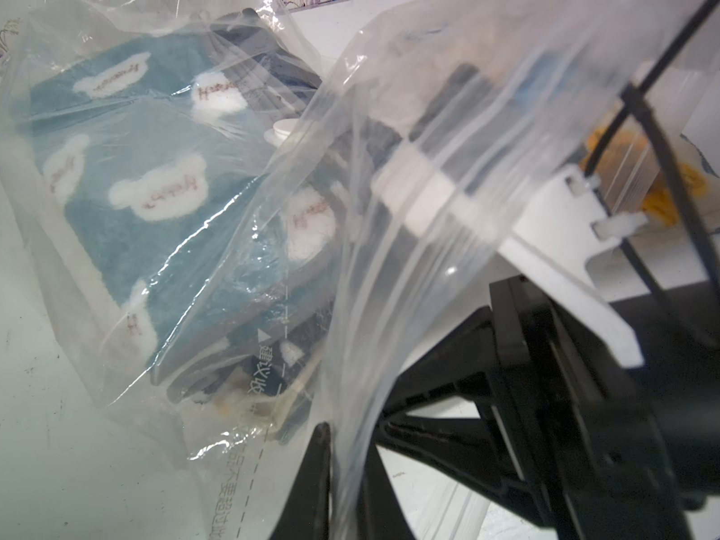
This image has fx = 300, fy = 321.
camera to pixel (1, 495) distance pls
roughly 0.216 metres
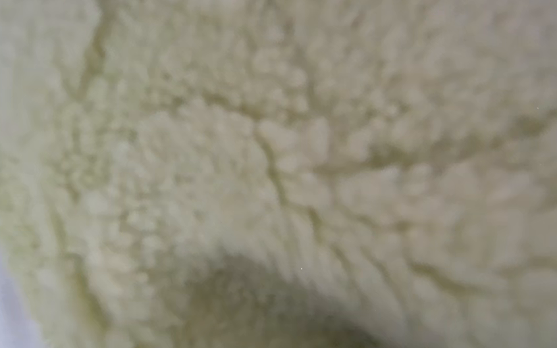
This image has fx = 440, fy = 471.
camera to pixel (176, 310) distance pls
roughly 0.068 metres
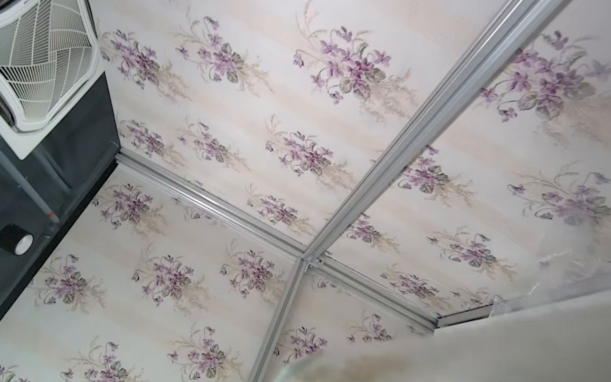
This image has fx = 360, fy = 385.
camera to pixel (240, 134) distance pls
roughly 0.721 metres
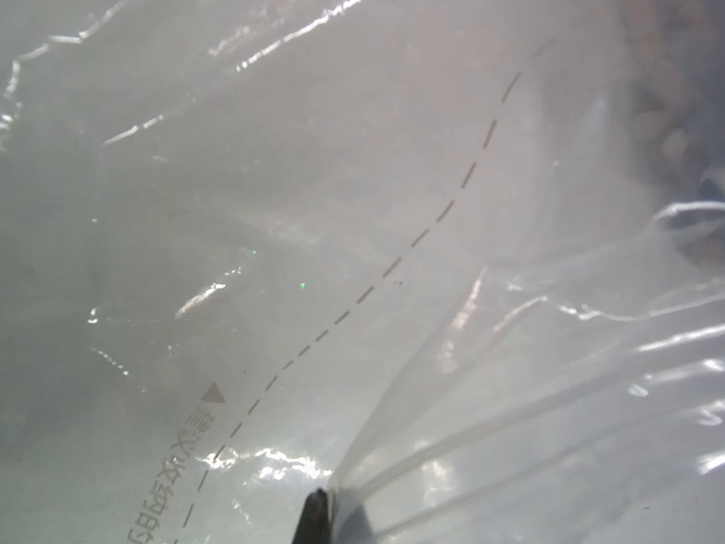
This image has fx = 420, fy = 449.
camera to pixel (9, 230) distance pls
roughly 0.139 metres
